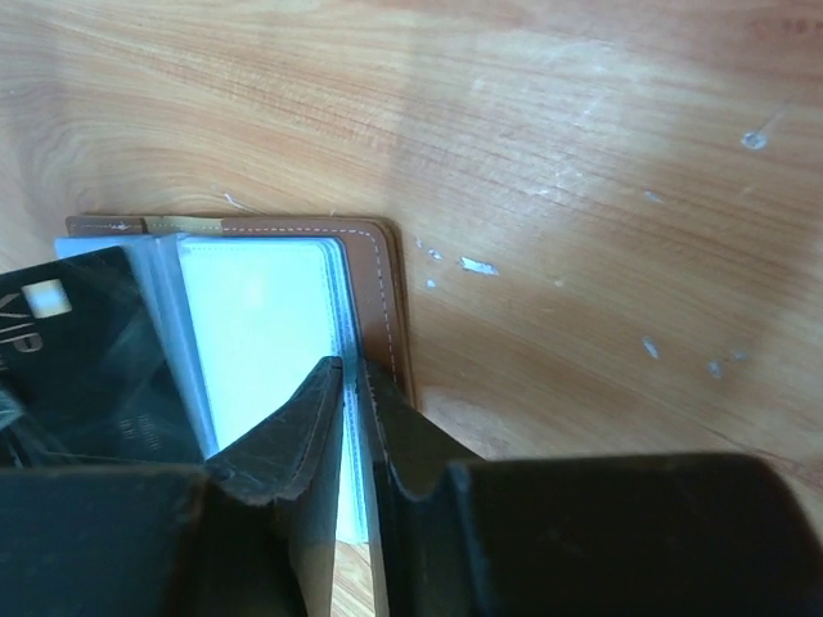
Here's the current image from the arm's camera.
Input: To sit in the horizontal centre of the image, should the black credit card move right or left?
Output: right
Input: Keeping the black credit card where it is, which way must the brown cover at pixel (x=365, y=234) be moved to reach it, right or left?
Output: left
